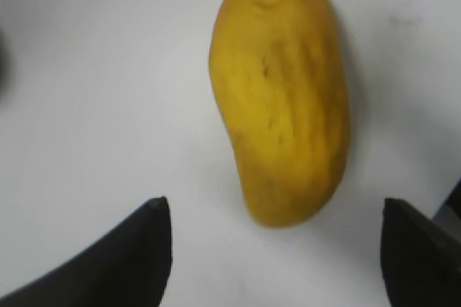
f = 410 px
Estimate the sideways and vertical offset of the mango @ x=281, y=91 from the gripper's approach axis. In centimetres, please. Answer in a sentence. Move the gripper 0.3 centimetres to the right and 2.8 centimetres up.
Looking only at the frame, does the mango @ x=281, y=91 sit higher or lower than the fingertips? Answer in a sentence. The mango @ x=281, y=91 is higher in the frame.
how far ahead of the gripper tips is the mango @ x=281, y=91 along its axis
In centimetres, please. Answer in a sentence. The mango @ x=281, y=91 lies ahead of the gripper tips, along the gripper axis, by 5.0 centimetres.
